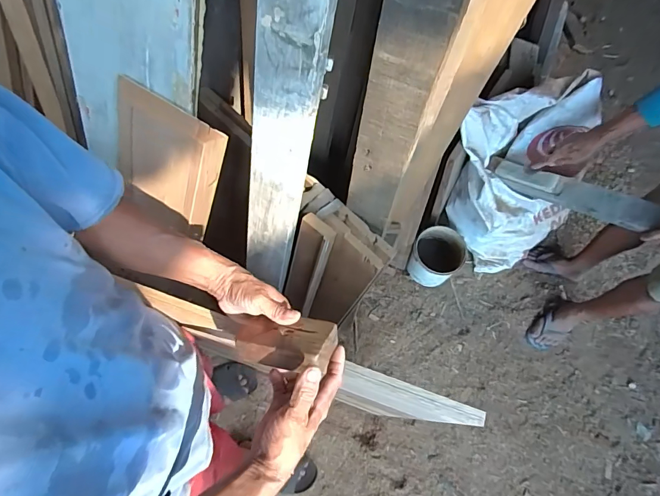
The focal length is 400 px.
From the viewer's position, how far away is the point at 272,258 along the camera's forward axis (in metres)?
0.930

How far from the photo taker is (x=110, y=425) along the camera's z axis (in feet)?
1.015

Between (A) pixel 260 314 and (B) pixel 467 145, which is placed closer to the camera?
(A) pixel 260 314

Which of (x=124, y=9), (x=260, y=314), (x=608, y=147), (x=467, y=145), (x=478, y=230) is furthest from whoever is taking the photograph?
(x=608, y=147)

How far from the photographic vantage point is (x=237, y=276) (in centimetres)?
54.7

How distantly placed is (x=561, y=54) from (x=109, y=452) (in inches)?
93.57

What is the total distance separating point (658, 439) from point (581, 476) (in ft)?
1.057

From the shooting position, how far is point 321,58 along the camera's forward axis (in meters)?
0.557

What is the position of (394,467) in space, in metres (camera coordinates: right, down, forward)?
(0.207, 0.703, 1.268)

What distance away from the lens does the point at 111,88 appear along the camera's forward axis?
82.5cm

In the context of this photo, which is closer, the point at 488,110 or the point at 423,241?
the point at 488,110

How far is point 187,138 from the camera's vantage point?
0.818 metres

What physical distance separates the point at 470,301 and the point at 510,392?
1.085 ft

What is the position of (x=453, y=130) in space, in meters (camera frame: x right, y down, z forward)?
(0.255, -0.243, 0.816)

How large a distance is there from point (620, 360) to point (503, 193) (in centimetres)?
81.9

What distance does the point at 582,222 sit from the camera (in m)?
1.627

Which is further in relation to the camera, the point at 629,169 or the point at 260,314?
the point at 629,169

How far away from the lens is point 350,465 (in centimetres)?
126.1

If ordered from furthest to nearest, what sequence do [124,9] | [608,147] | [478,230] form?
[608,147] → [478,230] → [124,9]

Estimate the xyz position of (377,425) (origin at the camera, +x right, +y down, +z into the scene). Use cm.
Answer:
(15.8, 58.6, 130.2)

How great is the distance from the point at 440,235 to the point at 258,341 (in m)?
1.030

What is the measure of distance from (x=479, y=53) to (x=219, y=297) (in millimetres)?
588

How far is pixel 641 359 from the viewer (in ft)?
4.809
